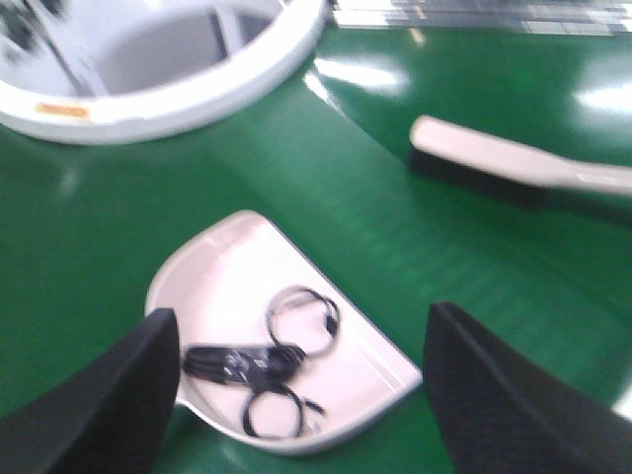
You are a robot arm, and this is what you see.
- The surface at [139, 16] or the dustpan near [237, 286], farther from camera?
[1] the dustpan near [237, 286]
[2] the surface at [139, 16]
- [2]
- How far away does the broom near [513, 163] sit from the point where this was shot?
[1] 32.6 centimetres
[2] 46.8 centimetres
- [2]
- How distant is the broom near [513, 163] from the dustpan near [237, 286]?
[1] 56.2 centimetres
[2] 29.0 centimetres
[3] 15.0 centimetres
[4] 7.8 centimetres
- [2]
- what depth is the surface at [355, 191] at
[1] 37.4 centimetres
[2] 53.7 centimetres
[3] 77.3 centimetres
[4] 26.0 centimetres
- [2]
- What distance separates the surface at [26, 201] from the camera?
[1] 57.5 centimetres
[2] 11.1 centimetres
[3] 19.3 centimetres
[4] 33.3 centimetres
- [1]
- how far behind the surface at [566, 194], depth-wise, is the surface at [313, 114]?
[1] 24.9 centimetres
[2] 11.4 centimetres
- [2]
